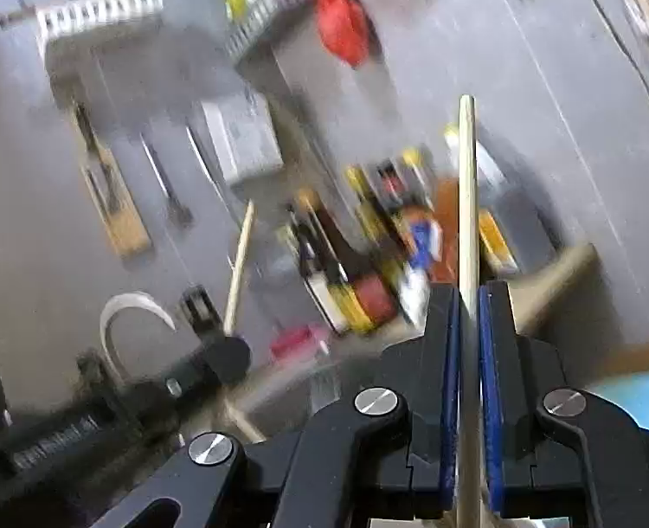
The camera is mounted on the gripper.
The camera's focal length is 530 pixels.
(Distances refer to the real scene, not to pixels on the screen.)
### What's the as-the-crow-flies distance from pixel column 107, row 2 to pixel column 633, row 438?
About 1.011 metres

### What's the camera depth reading for pixel column 633, row 438?
About 0.069 metres

### Q: distance between pixel column 596, row 362 and pixel column 444, row 476?
About 0.885 metres

### Tell me if pixel column 444, row 476 is beyond 0.04 metres from the camera. Reply YES or NO.
YES

### Guess how far pixel column 253, row 12 is from the lens.
About 0.922 metres

### What's the z-distance of pixel column 516, row 170 from the camera?
About 0.777 metres

### Range to pixel column 596, row 362?
About 0.830 metres

### What's the depth of pixel column 523, row 491 in this frame?
About 0.071 metres

